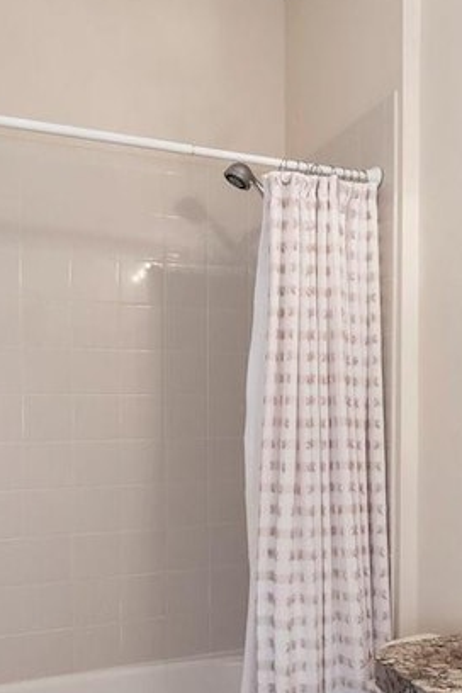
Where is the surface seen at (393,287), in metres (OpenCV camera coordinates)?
(0.42, -0.14, 1.96)

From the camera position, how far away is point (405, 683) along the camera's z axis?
854mm

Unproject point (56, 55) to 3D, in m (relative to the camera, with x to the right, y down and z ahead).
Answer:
(-0.52, -0.86, 2.64)

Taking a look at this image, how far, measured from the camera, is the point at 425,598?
71.1 inches

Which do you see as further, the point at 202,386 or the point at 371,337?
the point at 202,386

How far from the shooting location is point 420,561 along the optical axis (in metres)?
1.85

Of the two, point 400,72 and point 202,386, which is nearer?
point 400,72

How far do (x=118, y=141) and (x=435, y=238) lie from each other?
81 cm

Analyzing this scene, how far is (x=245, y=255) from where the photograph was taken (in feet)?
9.10

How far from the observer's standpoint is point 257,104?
284 cm

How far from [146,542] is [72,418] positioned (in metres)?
0.48

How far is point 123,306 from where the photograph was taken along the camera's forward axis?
2.61 metres

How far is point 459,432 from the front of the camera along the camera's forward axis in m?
1.72

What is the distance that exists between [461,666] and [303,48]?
89.1 inches

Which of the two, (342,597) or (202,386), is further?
(202,386)

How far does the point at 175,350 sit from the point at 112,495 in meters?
0.53

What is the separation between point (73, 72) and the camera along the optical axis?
8.69 feet

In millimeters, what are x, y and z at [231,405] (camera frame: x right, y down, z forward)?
(7, 219, 2674)

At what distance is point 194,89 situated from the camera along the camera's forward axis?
2768mm

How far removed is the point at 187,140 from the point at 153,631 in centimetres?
165

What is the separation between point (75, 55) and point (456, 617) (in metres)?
2.06
